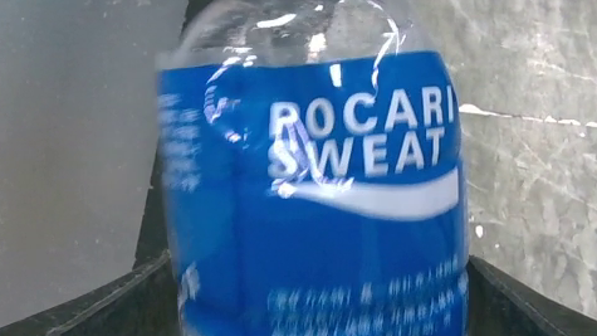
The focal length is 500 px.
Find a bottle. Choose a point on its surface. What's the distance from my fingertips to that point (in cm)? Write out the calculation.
Where the fingertips would meet: pixel (319, 268), depth ~ 14.9 cm
Bottle: pixel (309, 117), depth ~ 8.0 cm
Forward = object depth - fingertip depth = 8.0 - 14.9 = -6.9 cm
Right of the fingertips ~ 0.1 cm
Down from the fingertips ~ -3.3 cm
Total distance = sqrt(forward**2 + right**2 + down**2) = sqrt((-6.9)**2 + 0.1**2 + (-3.3)**2) = 7.6 cm
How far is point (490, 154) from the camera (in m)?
0.348
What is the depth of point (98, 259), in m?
0.387
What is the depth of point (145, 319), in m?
0.122
